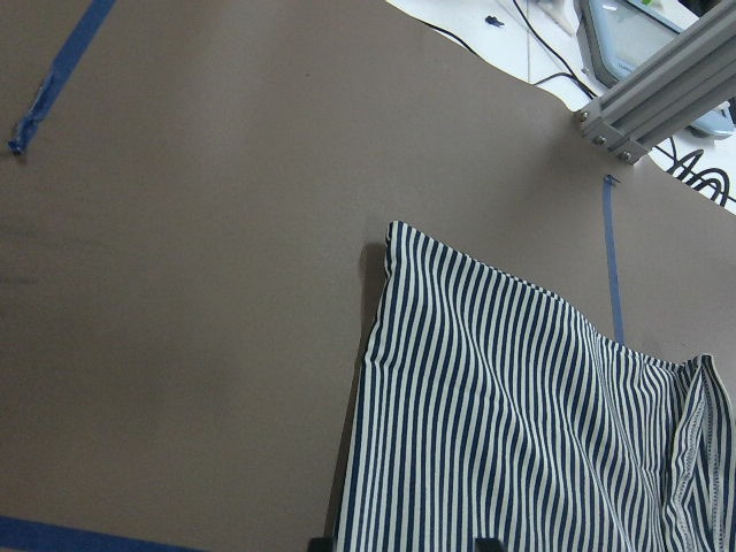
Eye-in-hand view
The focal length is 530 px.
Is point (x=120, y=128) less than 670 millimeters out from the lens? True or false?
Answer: True.
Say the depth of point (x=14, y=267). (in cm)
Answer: ~22.7 centimeters.
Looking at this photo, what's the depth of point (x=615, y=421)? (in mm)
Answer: ~360 millimeters.
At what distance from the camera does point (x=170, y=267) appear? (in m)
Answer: ~0.260 meters.
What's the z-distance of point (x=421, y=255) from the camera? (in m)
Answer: ~0.330 meters.
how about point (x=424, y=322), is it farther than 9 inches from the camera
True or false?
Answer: True.
